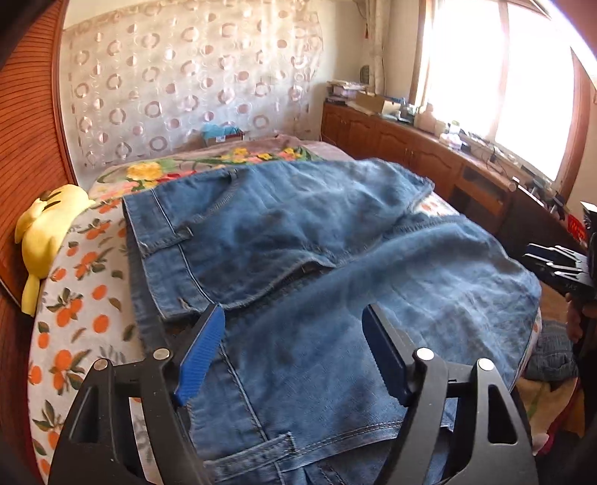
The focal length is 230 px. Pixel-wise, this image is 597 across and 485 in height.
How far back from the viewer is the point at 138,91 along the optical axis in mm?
1134

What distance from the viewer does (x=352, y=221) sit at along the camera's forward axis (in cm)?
25.6

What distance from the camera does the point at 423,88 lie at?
133.7 cm

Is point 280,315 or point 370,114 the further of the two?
point 370,114

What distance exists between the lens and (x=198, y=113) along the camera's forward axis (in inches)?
59.37

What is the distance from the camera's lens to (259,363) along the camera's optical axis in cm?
14.5

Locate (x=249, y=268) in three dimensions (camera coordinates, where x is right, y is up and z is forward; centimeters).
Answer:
(-3.8, -1.4, 19.6)

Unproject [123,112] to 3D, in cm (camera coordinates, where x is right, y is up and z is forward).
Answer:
(-132.5, 108.5, 117.3)

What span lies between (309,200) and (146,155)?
189.5 cm

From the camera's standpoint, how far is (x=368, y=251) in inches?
8.96

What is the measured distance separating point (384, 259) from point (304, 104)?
2.085m

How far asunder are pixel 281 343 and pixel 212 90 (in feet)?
6.464

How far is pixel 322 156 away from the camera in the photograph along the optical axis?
1176 mm

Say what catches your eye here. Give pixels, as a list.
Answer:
- flowered bed (74, 298)

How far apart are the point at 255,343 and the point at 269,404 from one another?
0.150 ft

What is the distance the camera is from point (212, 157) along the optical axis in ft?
3.451

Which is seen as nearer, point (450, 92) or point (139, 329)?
point (139, 329)

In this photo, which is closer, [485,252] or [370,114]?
[485,252]
